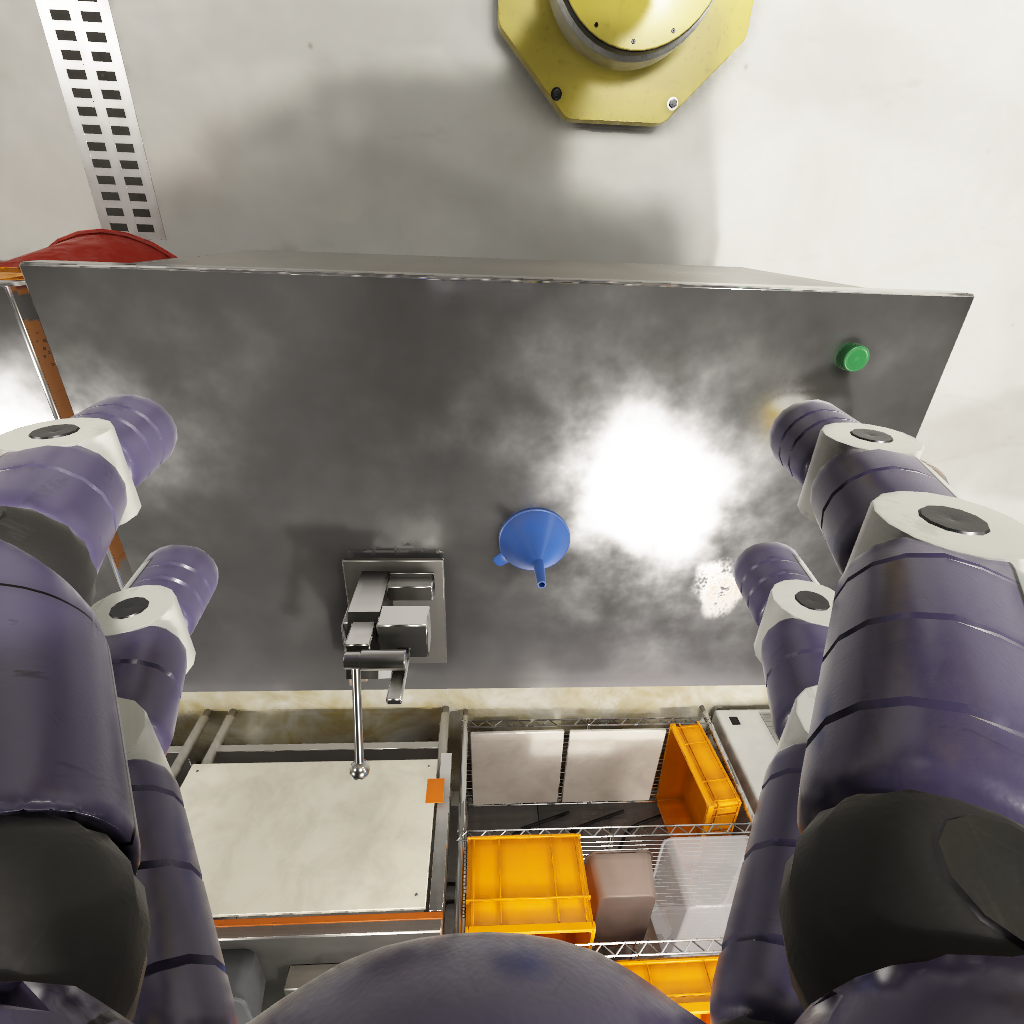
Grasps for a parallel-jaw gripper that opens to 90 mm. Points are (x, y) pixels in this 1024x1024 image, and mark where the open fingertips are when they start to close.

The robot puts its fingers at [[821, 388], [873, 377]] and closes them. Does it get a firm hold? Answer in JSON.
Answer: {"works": false, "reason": "misses"}

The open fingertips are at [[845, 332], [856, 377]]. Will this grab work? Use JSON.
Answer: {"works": true}

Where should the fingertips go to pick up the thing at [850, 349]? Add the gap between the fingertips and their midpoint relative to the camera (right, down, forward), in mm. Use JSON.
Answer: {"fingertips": [[837, 377], [862, 335]], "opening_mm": 60, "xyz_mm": [467, -215, 738]}

